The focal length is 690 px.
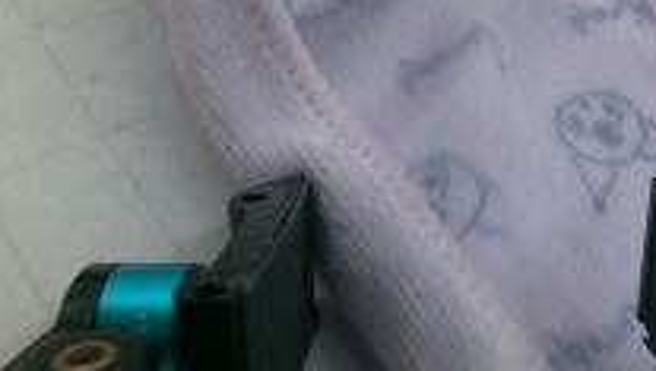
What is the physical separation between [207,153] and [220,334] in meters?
0.06

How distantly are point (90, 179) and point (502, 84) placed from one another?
0.238 feet

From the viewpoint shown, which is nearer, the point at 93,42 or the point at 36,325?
the point at 36,325

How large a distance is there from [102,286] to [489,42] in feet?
0.28

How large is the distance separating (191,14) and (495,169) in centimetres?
5.2

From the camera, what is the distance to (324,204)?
9.1 centimetres

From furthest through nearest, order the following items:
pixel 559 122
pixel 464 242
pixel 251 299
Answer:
pixel 559 122
pixel 464 242
pixel 251 299

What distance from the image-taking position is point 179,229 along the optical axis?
11.3cm

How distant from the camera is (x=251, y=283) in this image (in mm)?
69

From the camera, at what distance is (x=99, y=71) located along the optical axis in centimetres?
12.6

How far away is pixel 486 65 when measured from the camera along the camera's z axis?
0.415ft

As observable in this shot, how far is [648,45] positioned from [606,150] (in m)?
0.04

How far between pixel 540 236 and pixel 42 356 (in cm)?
7.0

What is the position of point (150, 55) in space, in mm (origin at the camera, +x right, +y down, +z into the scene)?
(-32, -23, 130)

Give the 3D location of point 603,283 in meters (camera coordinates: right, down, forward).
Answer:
(0.042, 0.015, 0.101)

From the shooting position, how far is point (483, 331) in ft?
0.27

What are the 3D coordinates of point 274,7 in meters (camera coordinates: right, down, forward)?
(-0.007, -0.025, 0.100)

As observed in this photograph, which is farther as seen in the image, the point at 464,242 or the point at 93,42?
the point at 93,42

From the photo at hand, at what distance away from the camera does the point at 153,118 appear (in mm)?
123

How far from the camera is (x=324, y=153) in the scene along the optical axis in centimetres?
9.3

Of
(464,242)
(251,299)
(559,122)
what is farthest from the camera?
(559,122)

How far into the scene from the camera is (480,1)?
13.8 cm

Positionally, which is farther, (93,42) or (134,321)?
(93,42)
